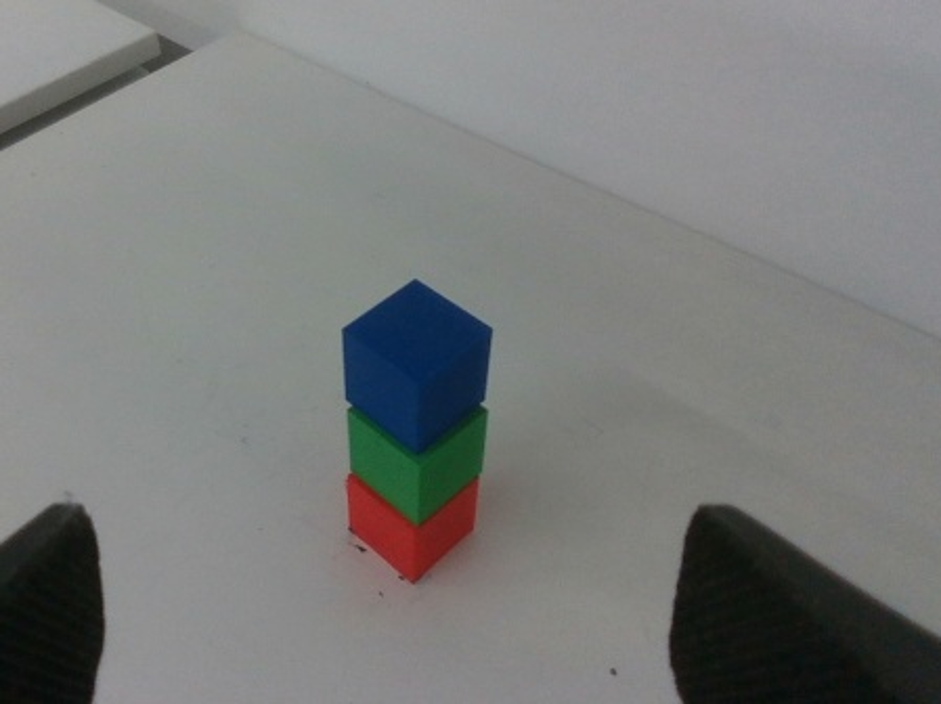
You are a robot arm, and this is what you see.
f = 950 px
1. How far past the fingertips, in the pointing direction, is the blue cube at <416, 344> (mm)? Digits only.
293
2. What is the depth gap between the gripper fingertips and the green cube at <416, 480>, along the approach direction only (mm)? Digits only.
295
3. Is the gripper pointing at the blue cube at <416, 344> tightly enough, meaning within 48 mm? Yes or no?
No
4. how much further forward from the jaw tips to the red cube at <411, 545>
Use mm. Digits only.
317
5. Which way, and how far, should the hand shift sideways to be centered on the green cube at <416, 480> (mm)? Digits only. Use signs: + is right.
30
